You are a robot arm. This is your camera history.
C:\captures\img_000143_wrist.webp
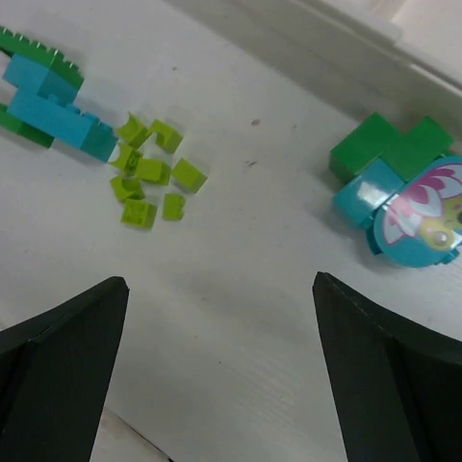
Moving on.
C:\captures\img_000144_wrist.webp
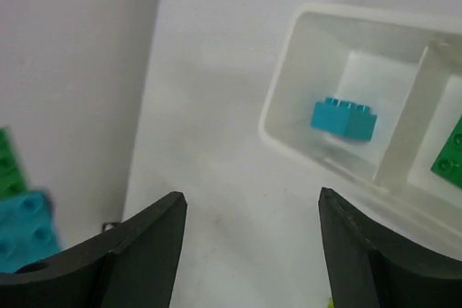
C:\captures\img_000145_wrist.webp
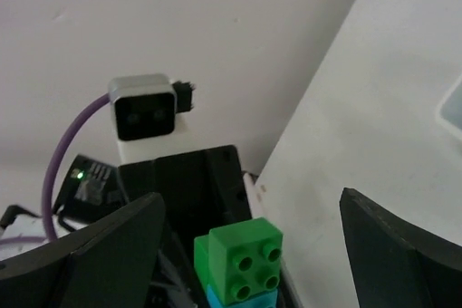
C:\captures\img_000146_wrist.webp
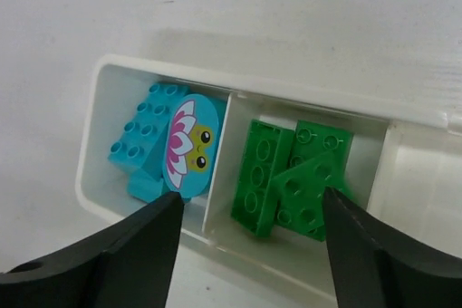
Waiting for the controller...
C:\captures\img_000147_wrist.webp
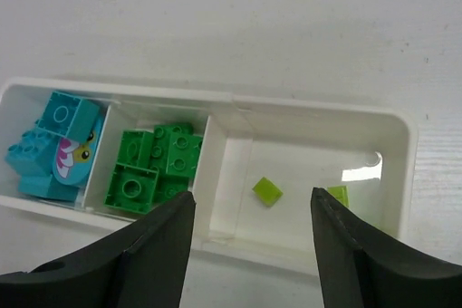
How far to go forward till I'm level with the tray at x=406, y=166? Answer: about 1.4 inches
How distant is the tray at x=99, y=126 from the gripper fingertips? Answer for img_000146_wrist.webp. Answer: about 5.1 inches
